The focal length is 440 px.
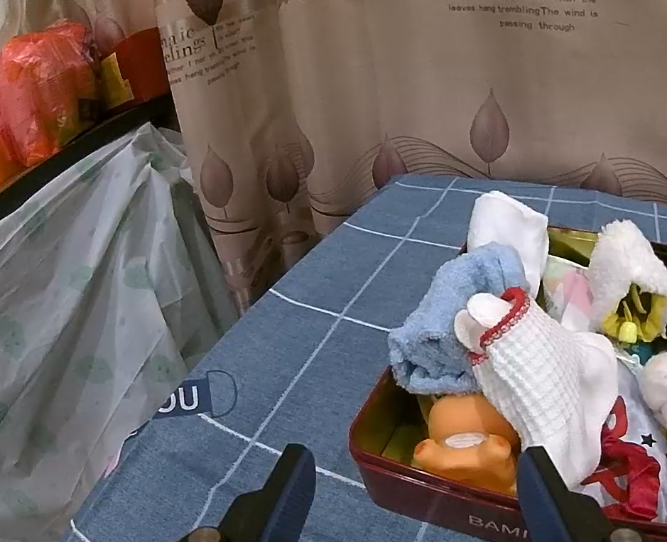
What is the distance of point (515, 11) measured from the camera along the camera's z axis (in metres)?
0.389

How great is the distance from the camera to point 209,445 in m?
0.273

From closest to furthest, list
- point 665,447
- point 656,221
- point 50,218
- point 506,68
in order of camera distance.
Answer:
point 665,447, point 656,221, point 506,68, point 50,218

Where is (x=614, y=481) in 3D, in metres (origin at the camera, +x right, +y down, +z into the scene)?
(0.121, 0.090, 0.145)

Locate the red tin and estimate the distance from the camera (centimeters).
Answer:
(422,477), 17.2 centimeters

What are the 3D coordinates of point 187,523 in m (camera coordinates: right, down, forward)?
(-0.096, 0.147, 0.223)

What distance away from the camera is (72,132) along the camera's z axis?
60.6cm

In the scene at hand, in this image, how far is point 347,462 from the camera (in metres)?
0.239

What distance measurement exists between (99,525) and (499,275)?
309 mm

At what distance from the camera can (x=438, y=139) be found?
0.542 m

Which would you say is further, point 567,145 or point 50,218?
point 50,218

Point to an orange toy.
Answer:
(464, 445)

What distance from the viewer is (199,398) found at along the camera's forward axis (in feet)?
0.994

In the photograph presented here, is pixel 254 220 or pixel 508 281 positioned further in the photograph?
pixel 254 220

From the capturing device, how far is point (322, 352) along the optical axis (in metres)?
0.324

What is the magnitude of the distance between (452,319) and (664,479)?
0.440ft

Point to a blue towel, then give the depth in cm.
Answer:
(435, 328), 20.3 cm

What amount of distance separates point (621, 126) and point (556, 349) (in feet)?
1.275

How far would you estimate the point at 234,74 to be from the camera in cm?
57.8

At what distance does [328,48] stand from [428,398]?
45.4 cm
